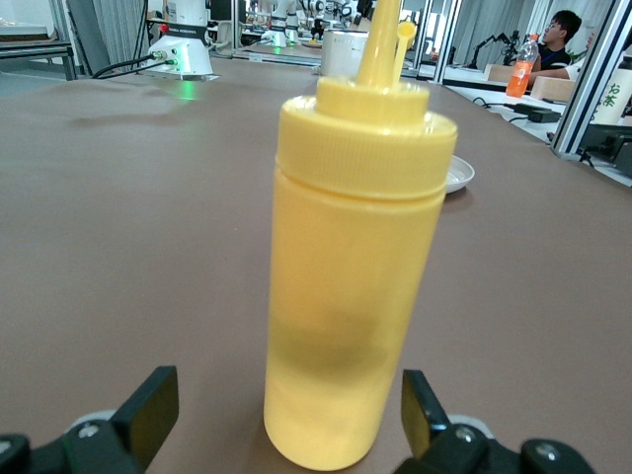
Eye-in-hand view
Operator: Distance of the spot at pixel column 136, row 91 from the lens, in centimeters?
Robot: 94.2 cm
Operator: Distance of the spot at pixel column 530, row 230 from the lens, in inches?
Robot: 17.7 in
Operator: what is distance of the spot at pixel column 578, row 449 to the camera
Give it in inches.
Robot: 8.1 in
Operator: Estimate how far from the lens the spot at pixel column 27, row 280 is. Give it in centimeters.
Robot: 28.5 cm
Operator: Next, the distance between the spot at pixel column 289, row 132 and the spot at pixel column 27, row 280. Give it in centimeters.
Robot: 27.8 cm
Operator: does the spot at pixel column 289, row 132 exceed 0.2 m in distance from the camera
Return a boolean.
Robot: false
